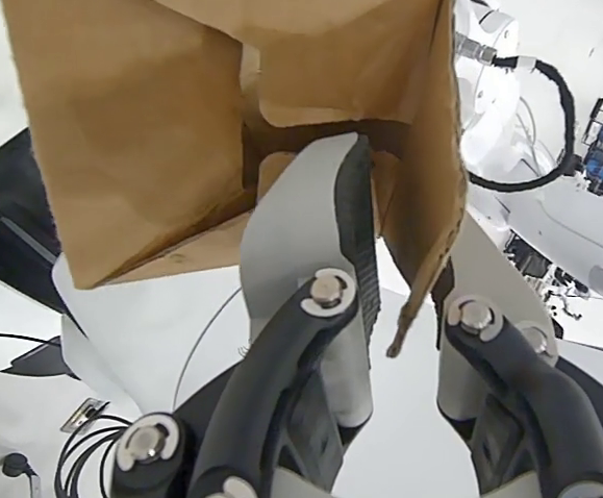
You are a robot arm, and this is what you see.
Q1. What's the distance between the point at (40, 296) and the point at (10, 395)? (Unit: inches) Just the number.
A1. 28.6

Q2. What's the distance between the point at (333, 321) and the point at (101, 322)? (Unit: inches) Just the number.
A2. 16.5

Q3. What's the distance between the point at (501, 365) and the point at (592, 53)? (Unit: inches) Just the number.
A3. 241.6

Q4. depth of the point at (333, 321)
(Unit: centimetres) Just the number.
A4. 9.1

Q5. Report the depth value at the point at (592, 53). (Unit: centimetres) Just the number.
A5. 486.2

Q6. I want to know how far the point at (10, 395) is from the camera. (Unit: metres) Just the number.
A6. 1.502

